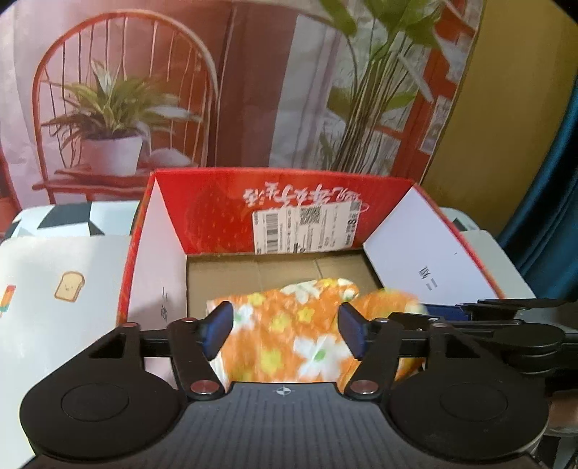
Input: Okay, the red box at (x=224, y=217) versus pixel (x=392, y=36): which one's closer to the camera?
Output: The red box at (x=224, y=217).
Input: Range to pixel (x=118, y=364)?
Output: 60mm.
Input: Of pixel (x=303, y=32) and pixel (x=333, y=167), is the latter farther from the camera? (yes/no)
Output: Yes.
